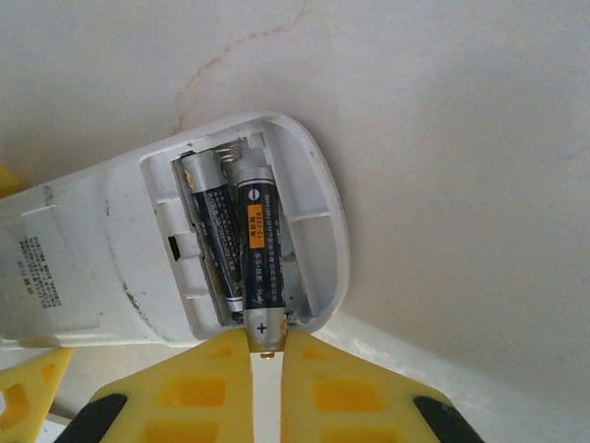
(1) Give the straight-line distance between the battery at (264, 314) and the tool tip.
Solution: 1.1 centimeters
